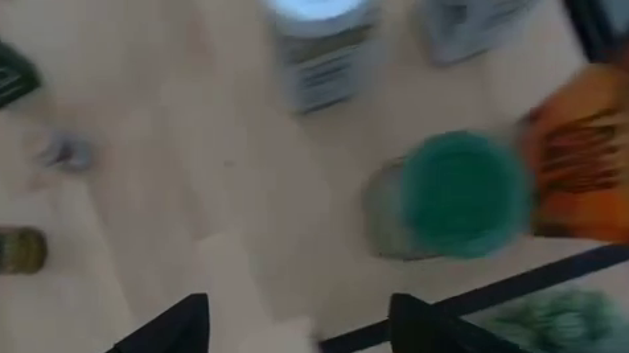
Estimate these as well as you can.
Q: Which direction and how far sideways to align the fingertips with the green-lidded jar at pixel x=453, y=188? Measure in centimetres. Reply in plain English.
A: The sideways correction needed to align the end effector with the green-lidded jar at pixel x=453, y=188 is 6.4 centimetres to the right.
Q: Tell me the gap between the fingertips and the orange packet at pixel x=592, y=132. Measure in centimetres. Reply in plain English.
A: The distance from the fingertips to the orange packet at pixel x=592, y=132 is 16.6 centimetres.
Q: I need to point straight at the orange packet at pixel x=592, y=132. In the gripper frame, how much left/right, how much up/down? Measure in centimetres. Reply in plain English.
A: To center the orange packet at pixel x=592, y=132 on the tool axis, the gripper moves 13.3 centimetres to the right and 3.5 centimetres up.
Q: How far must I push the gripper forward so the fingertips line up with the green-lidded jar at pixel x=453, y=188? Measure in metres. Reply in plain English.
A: The gripper's remaining advance to be level with the green-lidded jar at pixel x=453, y=188 is 0.066 metres.
